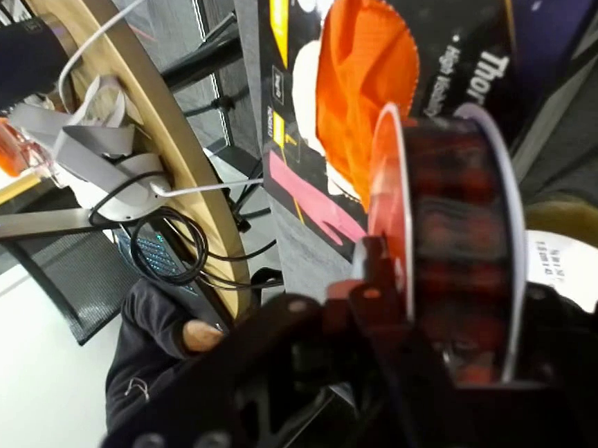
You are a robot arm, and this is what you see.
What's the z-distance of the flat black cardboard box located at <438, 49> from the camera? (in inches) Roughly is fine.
7in or so.
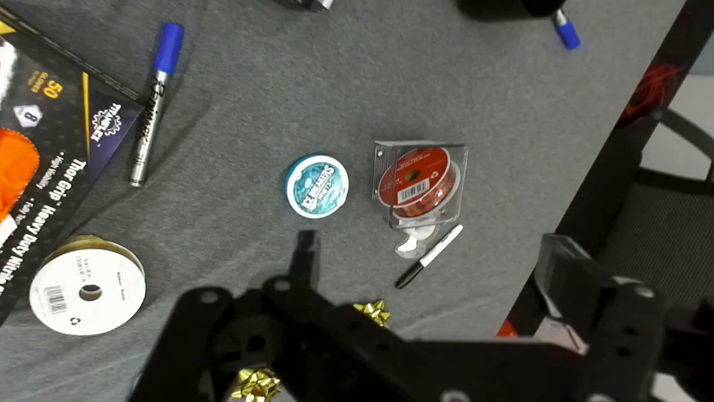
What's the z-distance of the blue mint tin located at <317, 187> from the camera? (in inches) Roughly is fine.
19in or so.
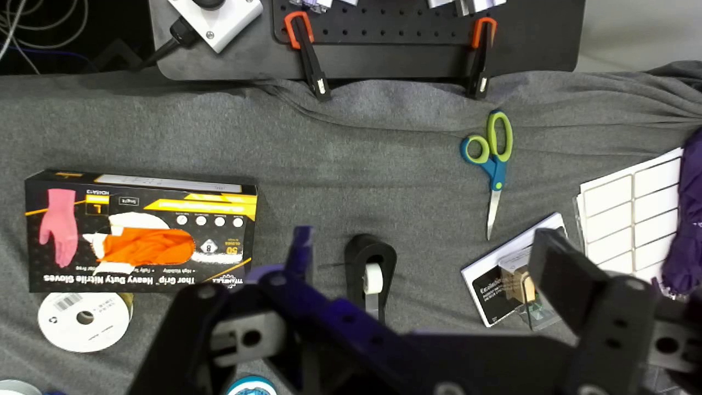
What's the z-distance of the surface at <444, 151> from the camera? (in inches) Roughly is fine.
24in or so.
